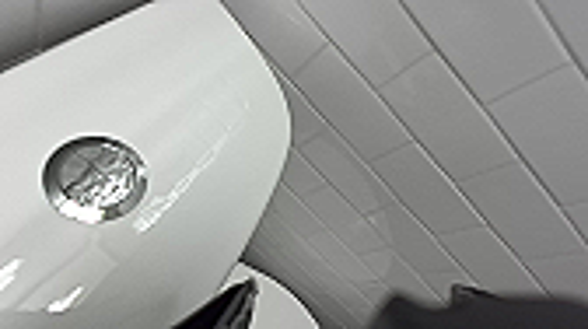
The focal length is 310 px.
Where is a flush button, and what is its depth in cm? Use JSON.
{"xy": [96, 176], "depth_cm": 20.8}
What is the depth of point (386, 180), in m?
0.446
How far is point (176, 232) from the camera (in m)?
0.225
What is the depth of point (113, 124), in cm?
22.5
